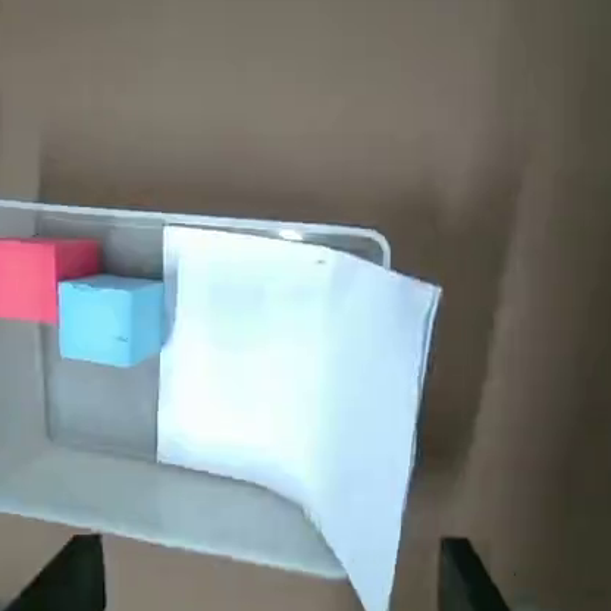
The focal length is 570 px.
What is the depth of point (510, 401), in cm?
44.3
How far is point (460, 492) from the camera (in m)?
0.470
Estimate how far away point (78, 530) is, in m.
0.562
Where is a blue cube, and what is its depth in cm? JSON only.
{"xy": [110, 319], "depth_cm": 42.8}
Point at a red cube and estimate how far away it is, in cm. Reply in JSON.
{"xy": [38, 278], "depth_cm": 43.2}
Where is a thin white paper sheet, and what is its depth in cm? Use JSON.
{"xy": [259, 366], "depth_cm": 47.7}
